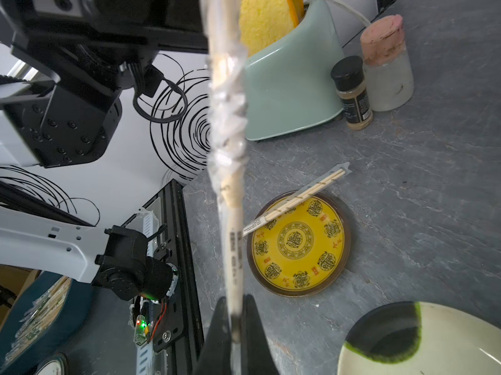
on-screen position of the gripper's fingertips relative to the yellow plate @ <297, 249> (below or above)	below
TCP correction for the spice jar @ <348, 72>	right by 15.3 centimeters; up by 9.0 centimeters
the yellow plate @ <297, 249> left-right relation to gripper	right
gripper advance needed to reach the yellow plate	17.1 centimeters
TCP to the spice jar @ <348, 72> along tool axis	26.2 centimeters
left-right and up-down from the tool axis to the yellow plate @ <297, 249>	right by 8.9 centimeters; down by 12.2 centimeters
